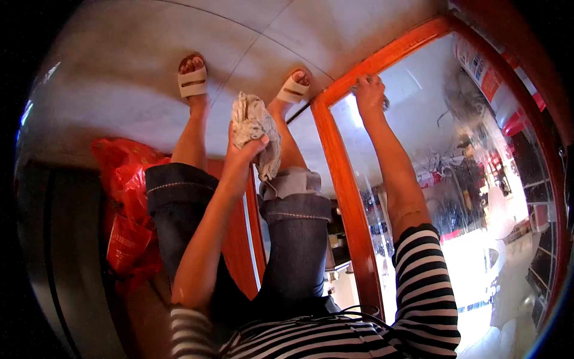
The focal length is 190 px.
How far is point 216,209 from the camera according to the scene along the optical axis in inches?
10.26

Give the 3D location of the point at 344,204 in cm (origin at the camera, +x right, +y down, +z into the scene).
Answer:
(12.9, 4.9, 50.4)

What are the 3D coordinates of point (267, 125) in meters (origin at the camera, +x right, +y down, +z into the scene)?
(-0.047, -0.096, 0.274)

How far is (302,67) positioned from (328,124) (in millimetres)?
202

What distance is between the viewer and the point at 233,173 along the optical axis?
0.26 meters

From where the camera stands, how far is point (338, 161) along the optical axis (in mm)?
529

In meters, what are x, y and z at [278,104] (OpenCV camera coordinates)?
(-0.062, -0.262, 0.542)

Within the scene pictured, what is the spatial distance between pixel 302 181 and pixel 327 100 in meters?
0.35

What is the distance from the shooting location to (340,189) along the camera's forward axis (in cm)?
51.8

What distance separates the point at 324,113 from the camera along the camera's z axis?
0.58m

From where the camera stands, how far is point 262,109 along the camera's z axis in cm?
25.7

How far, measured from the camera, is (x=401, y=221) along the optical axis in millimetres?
253

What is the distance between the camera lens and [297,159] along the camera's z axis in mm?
485

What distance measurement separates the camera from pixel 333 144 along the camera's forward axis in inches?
21.46
